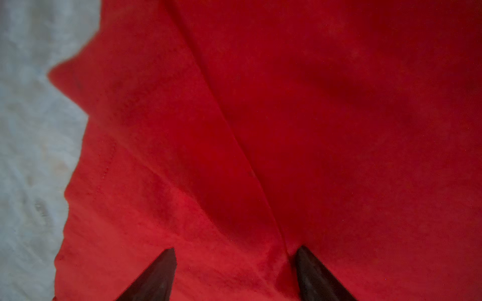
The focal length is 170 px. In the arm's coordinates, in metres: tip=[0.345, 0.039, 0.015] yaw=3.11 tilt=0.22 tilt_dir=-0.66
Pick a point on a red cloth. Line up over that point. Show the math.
Red cloth: pixel (285, 126)
Going straight down, the gripper lands at: (233, 252)
Offset right in the image ≈ 0.023 m
Offset up in the image ≈ 0.067 m
Image right, in the arm's axes = (cos(yaw), sin(yaw)) = (cos(3.11), sin(3.11)) = (-1.000, 0.032)
Image up, in the arm's axes = (-sin(yaw), cos(yaw)) = (-0.032, -1.000)
Move = offset right · image right + offset up · image up = 0.023 · (-1.000, 0.032) + 0.067 · (-0.032, -1.000) = (-0.025, -0.066) m
New position = tip + move = (0.345, 0.039) + (-0.025, -0.066) = (0.320, -0.027) m
Length of the move = √((-0.025)² + (-0.066)²) = 0.071 m
Lined up before moving (within 0.02 m)? 0.071 ≥ 0.02, so no
